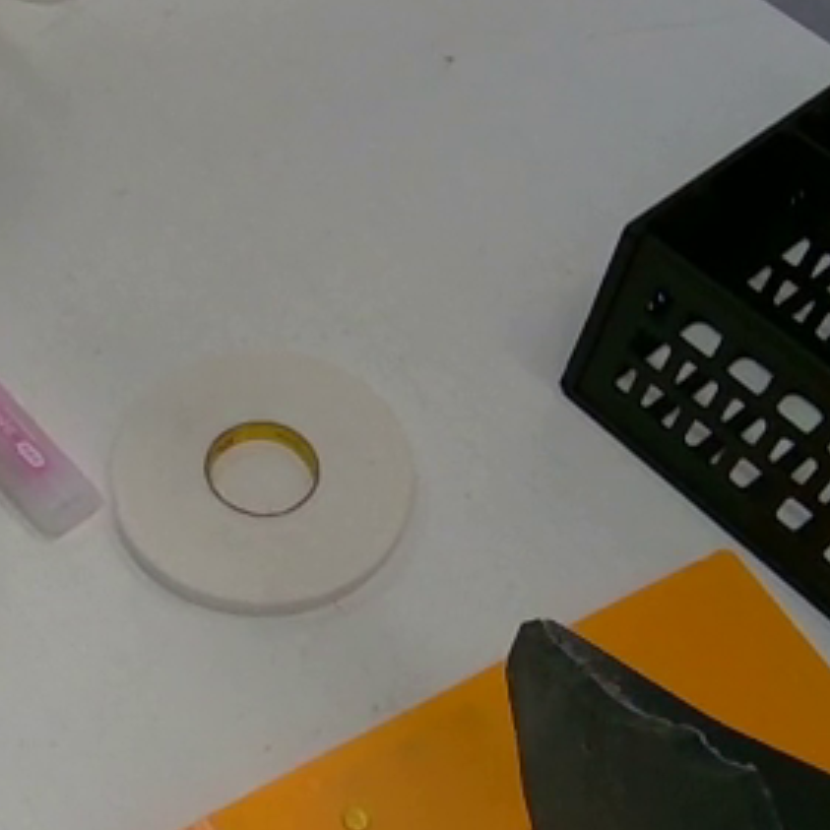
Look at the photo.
Q: Does hugging the left side of the frame give more or less clearance from the tape roll than hugging the right side?
A) less
B) more
A: A)
Q: If the tape roll were pushed sideways toward the image's middle, would it go right or left?
A) left
B) right
A: B)
